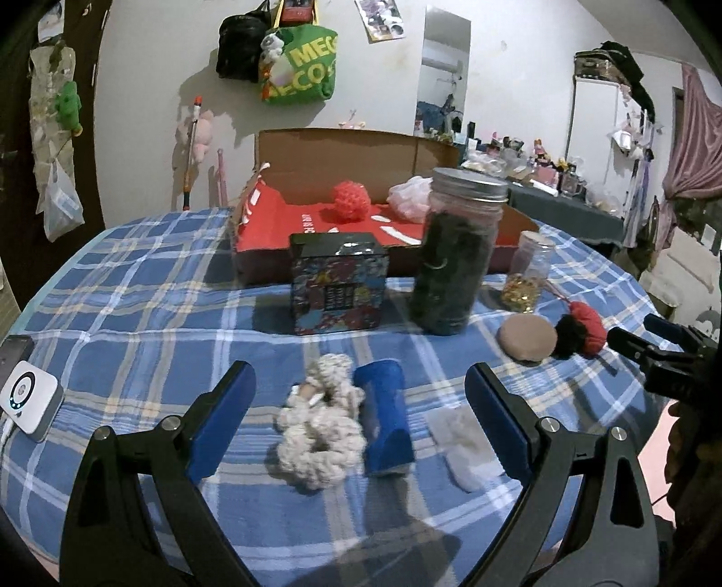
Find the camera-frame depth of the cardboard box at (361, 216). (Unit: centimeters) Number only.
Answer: 41
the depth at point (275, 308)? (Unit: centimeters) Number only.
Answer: 23
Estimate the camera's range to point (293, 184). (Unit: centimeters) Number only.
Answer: 45
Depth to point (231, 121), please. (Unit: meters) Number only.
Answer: 1.02
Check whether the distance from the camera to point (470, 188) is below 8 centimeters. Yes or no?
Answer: no
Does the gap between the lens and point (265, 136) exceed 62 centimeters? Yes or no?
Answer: no
